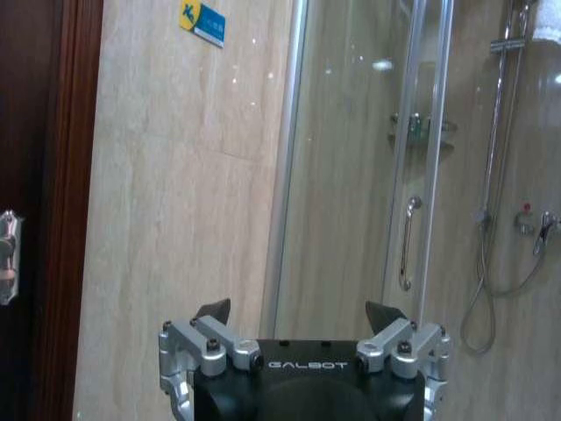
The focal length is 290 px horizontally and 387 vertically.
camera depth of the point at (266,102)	85.9 centimetres
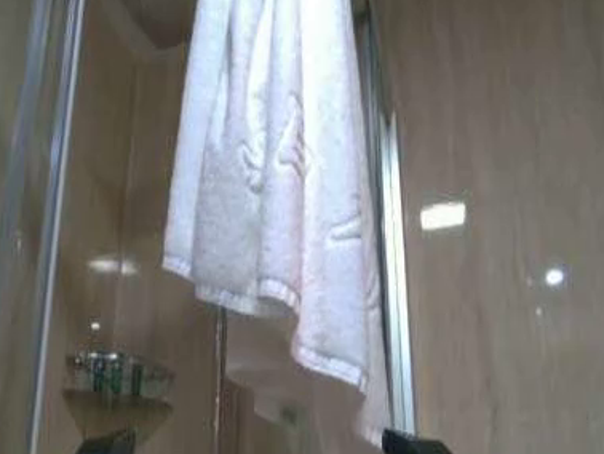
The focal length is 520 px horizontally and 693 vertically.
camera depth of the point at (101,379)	142.7 centimetres
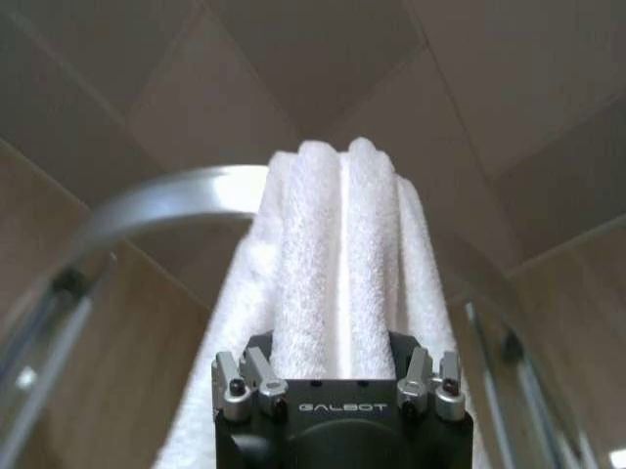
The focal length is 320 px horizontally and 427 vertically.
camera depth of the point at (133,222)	38.1 centimetres
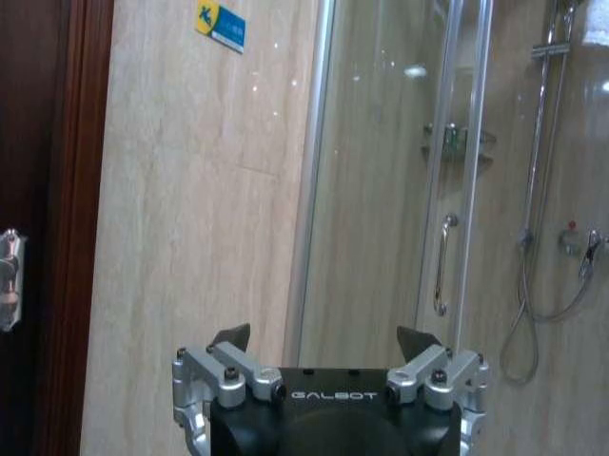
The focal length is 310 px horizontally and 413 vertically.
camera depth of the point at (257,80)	78.5 centimetres
